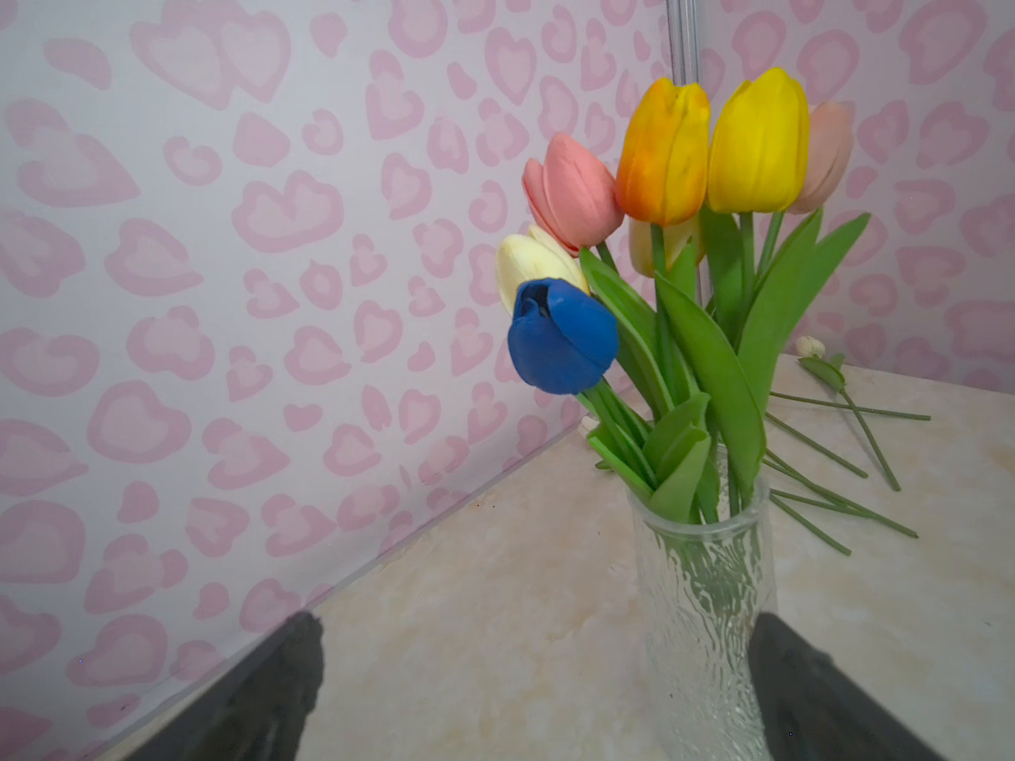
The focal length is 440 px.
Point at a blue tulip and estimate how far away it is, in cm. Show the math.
Position in the image: (561, 336)
Edges: (552, 393), (574, 286)
Apparent span = √((574 - 552)² + (393 - 286)²) = 109 px
True span ≈ 3.6 cm
Distance = focal length · true span / apparent span = 440 · 3.6 / 109 = 14.5 cm
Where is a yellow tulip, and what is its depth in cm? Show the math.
Position in the image: (660, 182)
Edges: (624, 143), (705, 160)
Apparent span = √((705 - 624)² + (160 - 143)²) = 83 px
True span ≈ 2.9 cm
Distance = focal length · true span / apparent span = 440 · 2.9 / 83 = 15.4 cm
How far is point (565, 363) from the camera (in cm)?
14.6
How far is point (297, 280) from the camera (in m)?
0.448
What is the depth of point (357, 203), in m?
0.466
